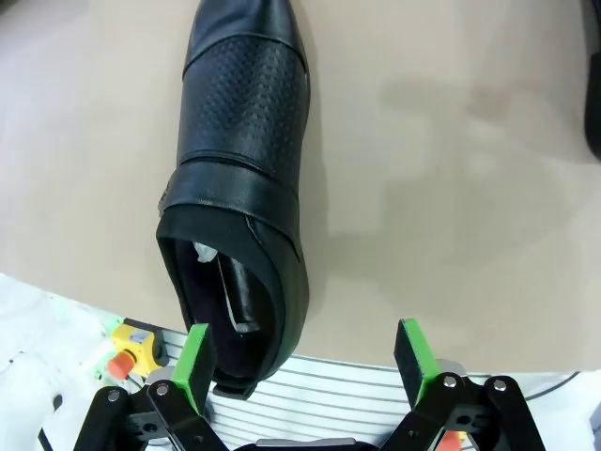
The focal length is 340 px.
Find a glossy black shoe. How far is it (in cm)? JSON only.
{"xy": [245, 150], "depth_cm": 16.4}
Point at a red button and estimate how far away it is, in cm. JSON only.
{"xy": [120, 365], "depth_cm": 45.3}
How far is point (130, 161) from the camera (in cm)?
26.4
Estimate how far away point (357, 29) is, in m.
0.190
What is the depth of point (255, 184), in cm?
16.3
